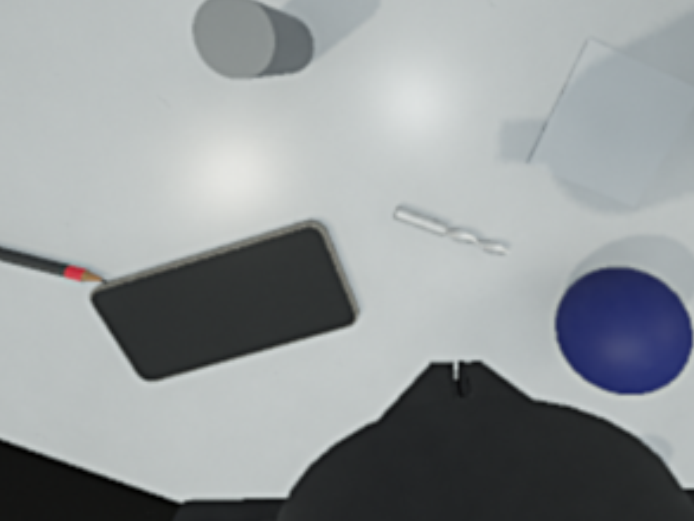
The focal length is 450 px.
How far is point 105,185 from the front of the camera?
0.276 m

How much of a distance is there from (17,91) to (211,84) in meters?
0.102

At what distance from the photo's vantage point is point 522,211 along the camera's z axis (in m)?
0.249

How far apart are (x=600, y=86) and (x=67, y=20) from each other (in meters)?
0.275

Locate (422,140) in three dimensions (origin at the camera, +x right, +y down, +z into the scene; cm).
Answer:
(4.5, -6.7, 24.0)

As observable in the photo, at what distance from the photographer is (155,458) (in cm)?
36.2

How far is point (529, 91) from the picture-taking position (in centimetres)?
22.1

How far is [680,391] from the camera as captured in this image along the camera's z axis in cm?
28.7

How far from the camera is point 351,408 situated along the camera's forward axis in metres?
0.324

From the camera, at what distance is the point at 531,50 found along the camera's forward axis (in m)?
0.213

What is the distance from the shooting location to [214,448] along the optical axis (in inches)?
13.87

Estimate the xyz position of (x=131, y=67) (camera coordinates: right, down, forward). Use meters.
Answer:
(-0.108, -0.101, 0.246)
